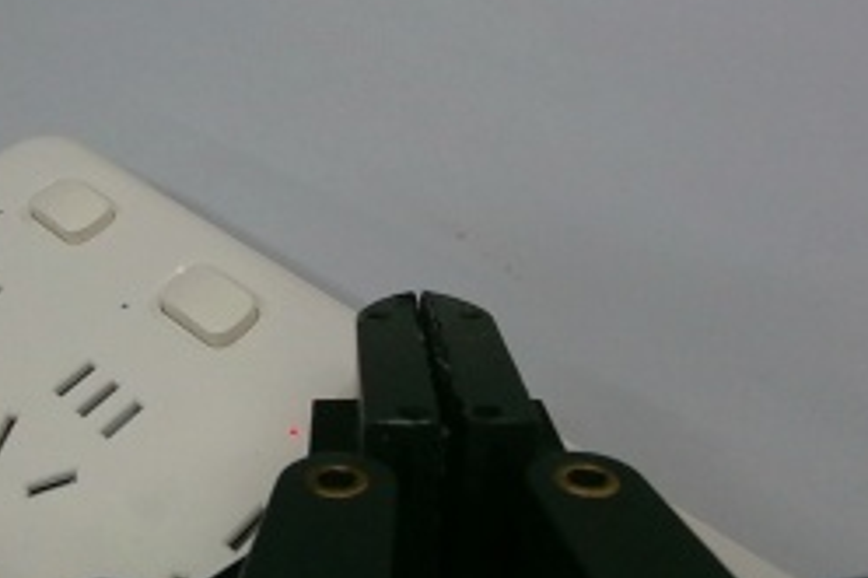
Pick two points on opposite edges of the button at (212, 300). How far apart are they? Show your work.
Actual span ≈ 1.2 cm
Edges: (193, 330), (228, 277)
Span in the image = √((228 - 193)² + (330 - 277)²) = 64 px
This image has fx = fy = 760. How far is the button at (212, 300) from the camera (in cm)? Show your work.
Distance from the camera = focal length · actual span / span in the image = 760 · 1.2 / 64 = 14.2 cm
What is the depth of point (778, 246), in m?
0.17
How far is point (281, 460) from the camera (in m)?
0.11
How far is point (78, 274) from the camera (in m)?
0.14
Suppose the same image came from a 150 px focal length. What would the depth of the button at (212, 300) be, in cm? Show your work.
Distance from the camera = focal length · actual span / span in the image = 150 · 1.2 / 64 = 2.8 cm
